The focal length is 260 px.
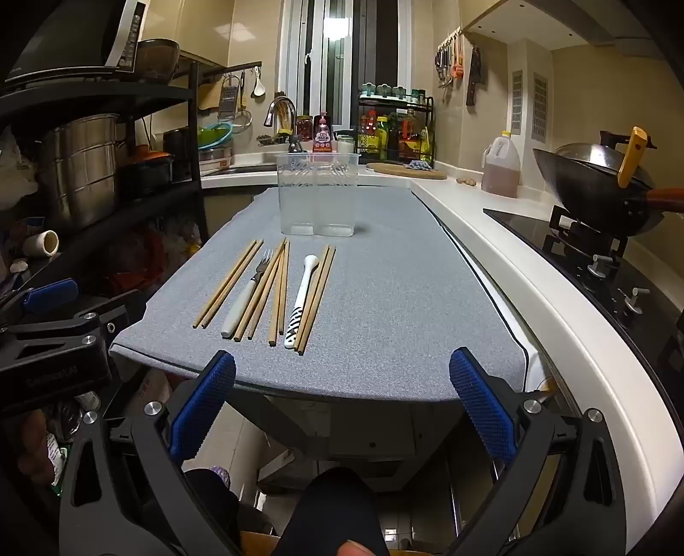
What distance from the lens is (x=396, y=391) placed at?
0.655 ft

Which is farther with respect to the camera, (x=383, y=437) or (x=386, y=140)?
(x=386, y=140)

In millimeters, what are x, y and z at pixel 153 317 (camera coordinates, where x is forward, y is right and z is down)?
(258, -230, 45)

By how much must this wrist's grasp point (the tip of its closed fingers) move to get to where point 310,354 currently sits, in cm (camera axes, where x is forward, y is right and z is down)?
(10.5, -3.0, 3.1)

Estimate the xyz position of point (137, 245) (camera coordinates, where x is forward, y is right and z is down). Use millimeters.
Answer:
(666, -674, -116)

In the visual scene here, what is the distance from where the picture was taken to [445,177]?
3.145ft

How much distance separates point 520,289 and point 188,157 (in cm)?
118.2

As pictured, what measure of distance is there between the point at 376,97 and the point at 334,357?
1.28 m

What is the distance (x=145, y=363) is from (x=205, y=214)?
88.3 cm

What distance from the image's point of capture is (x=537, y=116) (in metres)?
0.65

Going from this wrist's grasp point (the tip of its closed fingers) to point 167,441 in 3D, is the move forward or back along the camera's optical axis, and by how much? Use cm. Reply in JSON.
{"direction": "back", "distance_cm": 7.6}

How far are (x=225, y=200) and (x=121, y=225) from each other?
485 millimetres

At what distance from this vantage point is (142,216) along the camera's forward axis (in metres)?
0.57

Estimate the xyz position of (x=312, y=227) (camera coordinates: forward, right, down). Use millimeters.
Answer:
(486, -56, -100)

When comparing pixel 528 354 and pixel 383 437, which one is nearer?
pixel 528 354

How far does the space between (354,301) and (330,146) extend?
4.000ft

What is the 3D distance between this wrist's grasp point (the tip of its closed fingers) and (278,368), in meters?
0.11

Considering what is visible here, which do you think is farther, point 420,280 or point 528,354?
point 420,280

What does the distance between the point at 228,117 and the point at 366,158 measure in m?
0.85

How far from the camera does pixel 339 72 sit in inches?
46.42

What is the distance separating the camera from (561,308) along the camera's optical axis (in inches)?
8.10

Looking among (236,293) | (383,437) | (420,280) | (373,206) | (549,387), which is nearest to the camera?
(549,387)

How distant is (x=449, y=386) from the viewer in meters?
0.20

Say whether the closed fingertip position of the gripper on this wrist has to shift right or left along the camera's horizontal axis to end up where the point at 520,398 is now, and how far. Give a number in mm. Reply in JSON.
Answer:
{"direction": "right", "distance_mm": 59}

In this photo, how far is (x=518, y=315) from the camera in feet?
0.91

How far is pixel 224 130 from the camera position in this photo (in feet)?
3.64

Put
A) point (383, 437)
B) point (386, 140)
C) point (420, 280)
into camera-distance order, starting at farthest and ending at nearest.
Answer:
point (386, 140), point (383, 437), point (420, 280)
